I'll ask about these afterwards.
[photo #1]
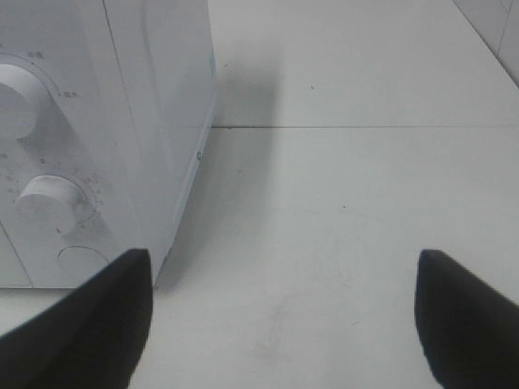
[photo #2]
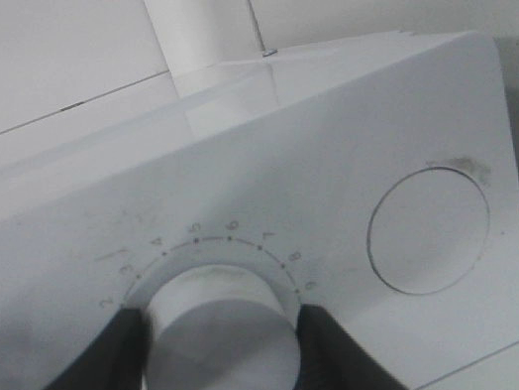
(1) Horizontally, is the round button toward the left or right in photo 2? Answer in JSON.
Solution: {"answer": "right"}
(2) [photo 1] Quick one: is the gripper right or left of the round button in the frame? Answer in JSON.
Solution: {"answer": "right"}
